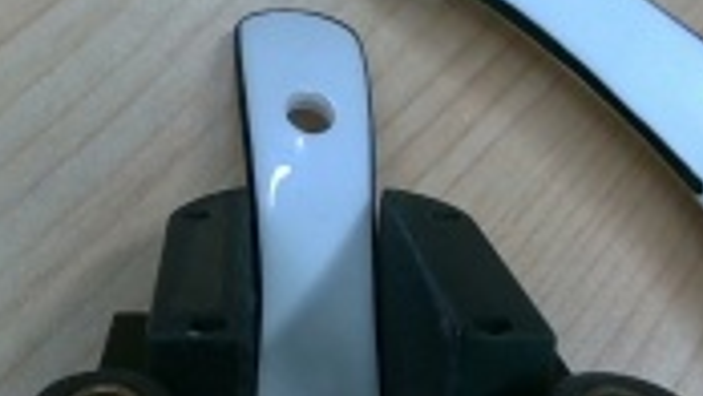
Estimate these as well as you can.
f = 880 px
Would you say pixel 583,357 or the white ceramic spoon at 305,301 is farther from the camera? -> Pixel 583,357
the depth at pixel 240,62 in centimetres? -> 11.2 cm
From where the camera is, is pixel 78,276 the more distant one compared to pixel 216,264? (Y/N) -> Y
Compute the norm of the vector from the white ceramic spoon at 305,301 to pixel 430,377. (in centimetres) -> 1.9 cm
